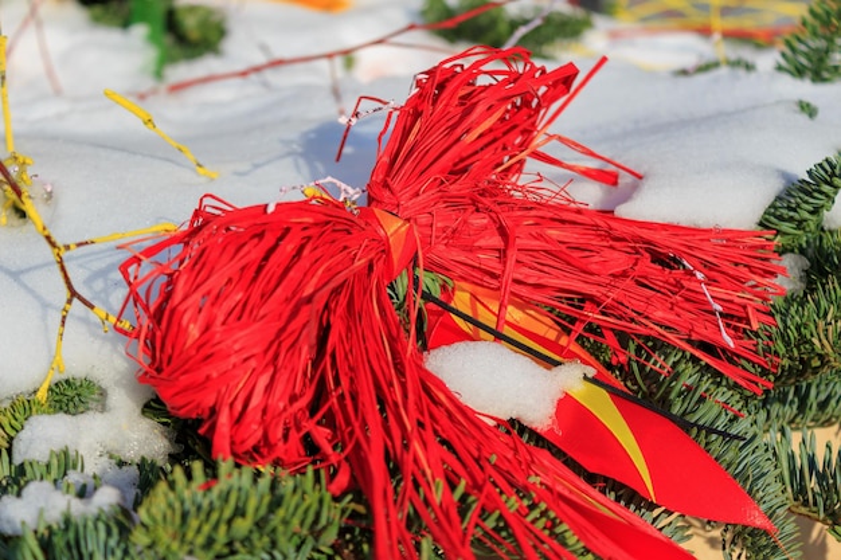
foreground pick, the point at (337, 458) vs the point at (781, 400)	the point at (337, 458)
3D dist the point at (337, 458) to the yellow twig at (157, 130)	7.0 inches
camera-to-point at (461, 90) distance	19.5 inches
